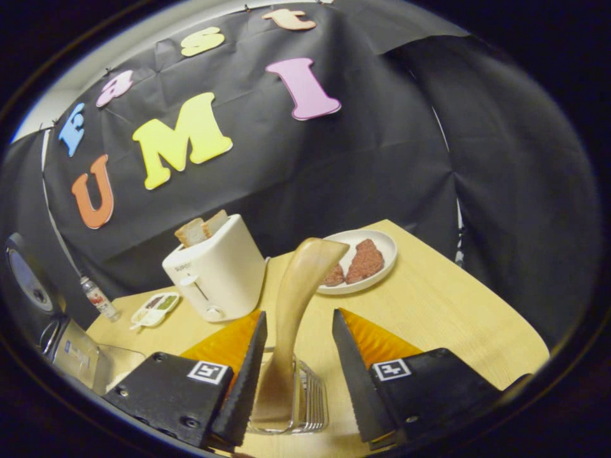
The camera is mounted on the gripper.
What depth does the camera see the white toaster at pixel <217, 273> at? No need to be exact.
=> About 31 centimeters.
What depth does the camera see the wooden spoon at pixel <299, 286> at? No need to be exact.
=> About 12 centimeters.
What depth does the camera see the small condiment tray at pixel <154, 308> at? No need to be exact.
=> About 42 centimeters.
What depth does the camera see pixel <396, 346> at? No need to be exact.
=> About 9 centimeters.
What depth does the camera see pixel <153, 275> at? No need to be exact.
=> About 66 centimeters.
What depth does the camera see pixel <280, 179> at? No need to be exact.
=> About 64 centimeters.
